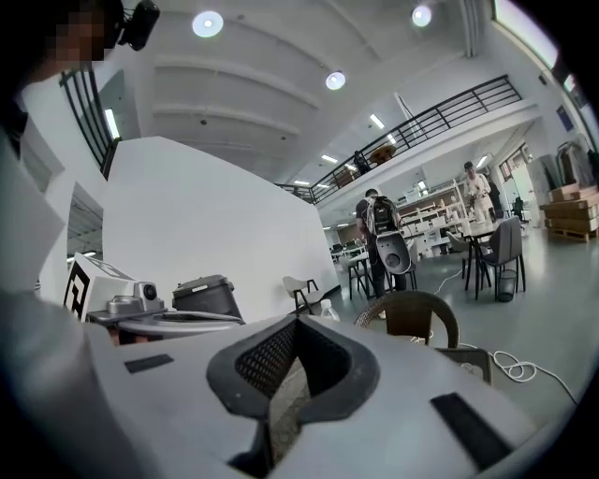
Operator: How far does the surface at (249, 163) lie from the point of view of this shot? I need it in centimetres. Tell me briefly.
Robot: Measured from the camera, the surface at (249, 163) is 516.0 cm away.
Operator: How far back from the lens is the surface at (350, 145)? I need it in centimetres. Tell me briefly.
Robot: Looking through the camera, the surface at (350, 145) is about 502.6 cm away.
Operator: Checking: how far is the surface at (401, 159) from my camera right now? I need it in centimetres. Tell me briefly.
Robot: From the viewpoint of this photo, the surface at (401, 159) is 276.0 cm away.
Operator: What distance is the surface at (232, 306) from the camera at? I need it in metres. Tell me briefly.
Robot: The z-distance from the camera to the surface at (232, 306) is 1.176 m.
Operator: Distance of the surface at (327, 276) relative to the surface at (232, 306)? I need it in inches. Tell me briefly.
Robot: The distance of the surface at (232, 306) from the surface at (327, 276) is about 81.6 in.
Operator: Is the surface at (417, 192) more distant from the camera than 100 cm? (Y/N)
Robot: Y
